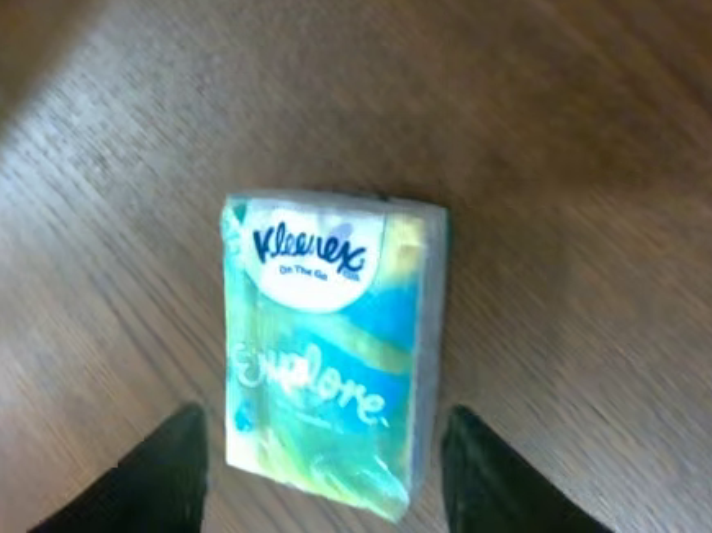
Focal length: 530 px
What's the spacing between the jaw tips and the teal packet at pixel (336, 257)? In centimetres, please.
3.6
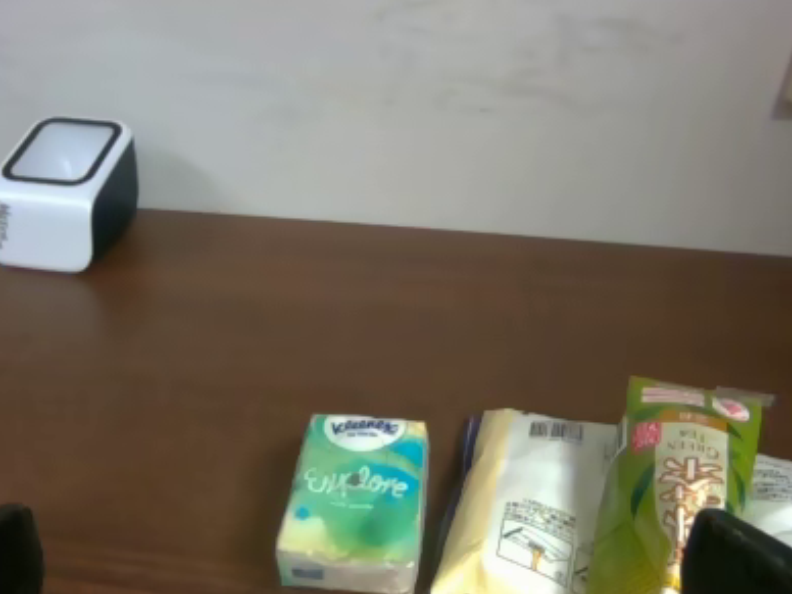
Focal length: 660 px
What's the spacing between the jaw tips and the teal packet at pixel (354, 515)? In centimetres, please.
16.7
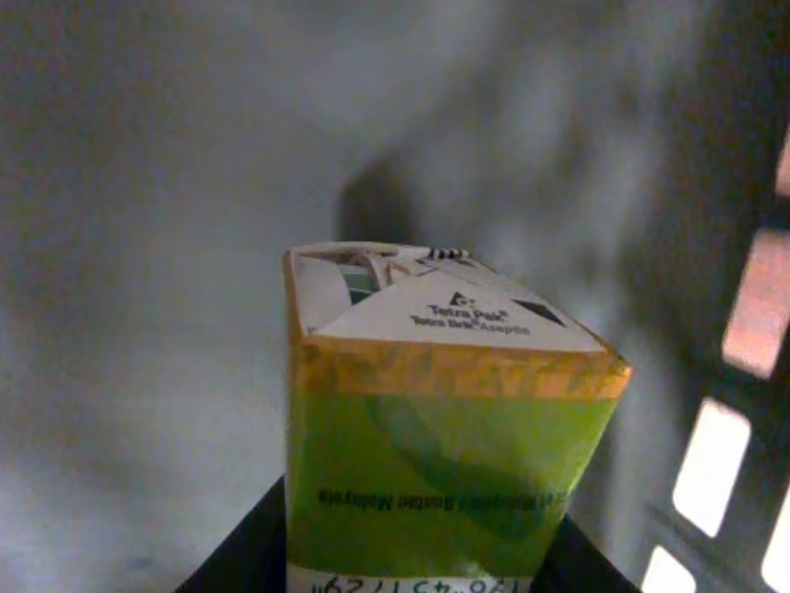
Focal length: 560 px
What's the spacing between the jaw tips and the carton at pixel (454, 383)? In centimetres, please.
4.8
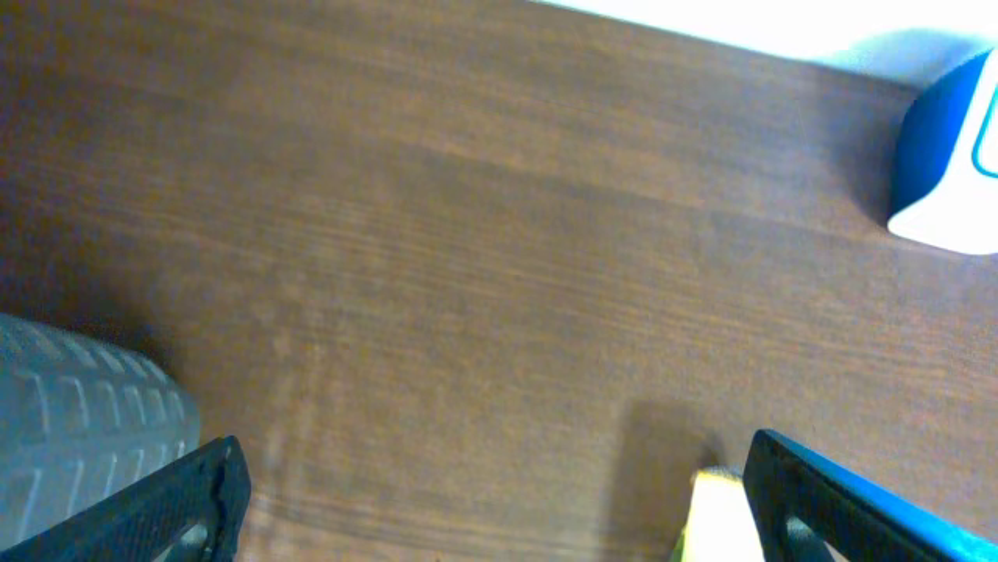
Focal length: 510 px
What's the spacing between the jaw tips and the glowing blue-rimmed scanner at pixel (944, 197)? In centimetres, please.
41.0
